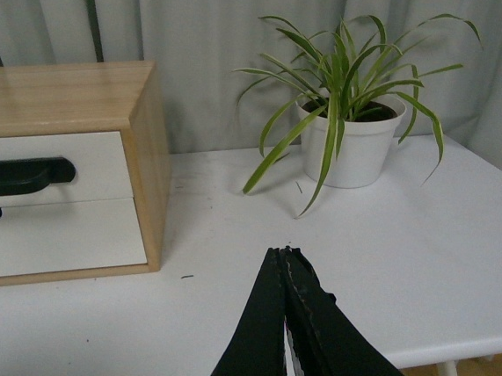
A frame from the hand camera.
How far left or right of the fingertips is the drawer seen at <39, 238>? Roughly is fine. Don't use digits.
left by two hundred thirty-five millimetres
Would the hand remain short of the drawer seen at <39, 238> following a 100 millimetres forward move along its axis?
yes
